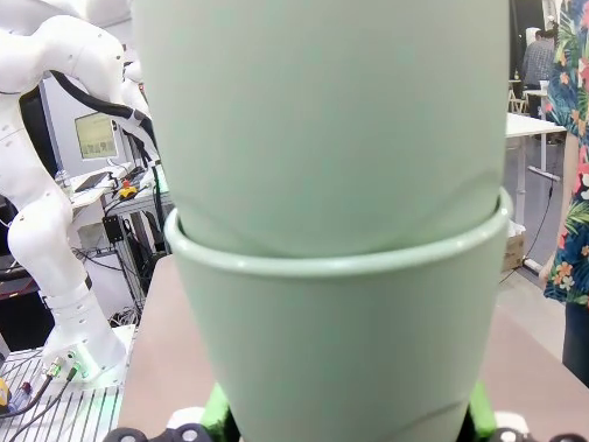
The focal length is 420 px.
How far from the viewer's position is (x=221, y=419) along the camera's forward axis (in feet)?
0.333

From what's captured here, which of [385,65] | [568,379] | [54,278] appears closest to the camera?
[385,65]

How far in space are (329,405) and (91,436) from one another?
796 mm

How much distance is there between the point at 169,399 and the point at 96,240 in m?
2.203

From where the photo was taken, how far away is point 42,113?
4935mm

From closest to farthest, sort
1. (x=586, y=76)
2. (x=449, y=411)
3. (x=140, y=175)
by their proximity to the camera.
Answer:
(x=449, y=411) < (x=586, y=76) < (x=140, y=175)

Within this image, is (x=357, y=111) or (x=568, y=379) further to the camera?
(x=568, y=379)

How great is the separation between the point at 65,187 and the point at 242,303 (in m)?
2.700

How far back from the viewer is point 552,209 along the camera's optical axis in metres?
2.978

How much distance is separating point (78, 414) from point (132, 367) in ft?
0.807

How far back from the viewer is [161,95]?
6.4 cm

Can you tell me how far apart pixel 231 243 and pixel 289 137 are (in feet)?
0.066

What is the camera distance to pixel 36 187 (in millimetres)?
730

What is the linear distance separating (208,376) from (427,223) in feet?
1.941

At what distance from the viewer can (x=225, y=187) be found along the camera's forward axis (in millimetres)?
62

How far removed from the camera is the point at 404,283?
6.0cm

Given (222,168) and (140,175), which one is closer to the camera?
(222,168)

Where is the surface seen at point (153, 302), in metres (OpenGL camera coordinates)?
(-0.293, -0.165, -0.825)

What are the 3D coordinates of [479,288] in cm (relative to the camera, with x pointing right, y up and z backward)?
(3.2, -1.2, -6.8)

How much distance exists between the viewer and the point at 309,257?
62 mm

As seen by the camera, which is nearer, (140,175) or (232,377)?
(232,377)

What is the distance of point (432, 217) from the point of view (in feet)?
0.196

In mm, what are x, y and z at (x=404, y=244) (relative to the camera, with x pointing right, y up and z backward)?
(16, -3, -60)
